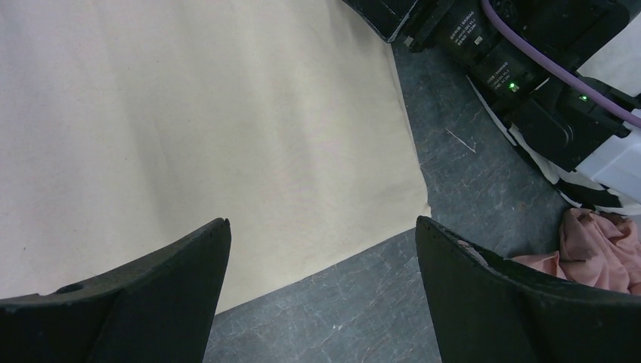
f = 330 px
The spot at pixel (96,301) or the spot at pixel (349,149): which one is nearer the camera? The spot at pixel (96,301)
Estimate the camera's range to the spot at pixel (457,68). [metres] About 0.488 metres
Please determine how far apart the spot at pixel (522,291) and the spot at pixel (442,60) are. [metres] About 0.471 metres
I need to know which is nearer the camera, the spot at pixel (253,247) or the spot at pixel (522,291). The spot at pixel (522,291)
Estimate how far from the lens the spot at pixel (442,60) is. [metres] About 0.474 metres
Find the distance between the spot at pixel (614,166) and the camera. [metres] About 0.287 metres
